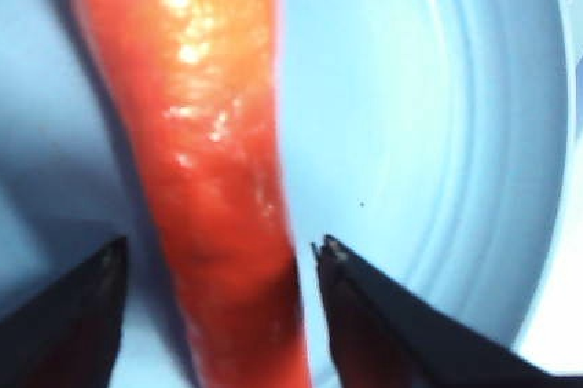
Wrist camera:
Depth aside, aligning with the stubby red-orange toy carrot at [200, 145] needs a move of 0.5 cm left and 2.6 cm up.
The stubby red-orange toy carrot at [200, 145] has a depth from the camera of 12.4 cm.
